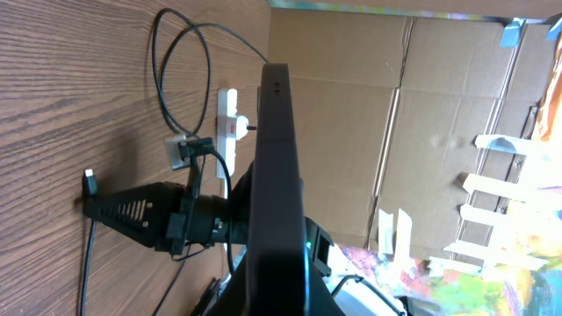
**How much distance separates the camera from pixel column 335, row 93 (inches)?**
Pixel column 335, row 93 sits about 38.1 in away.

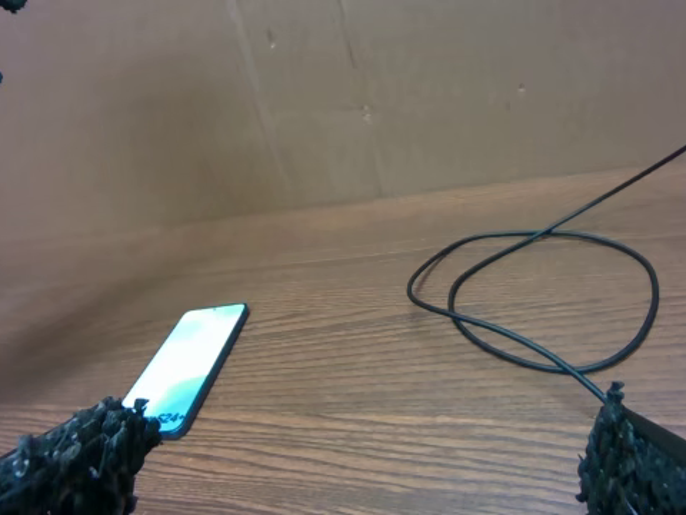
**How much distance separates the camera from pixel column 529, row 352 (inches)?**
Pixel column 529, row 352 sits about 13.2 in away.

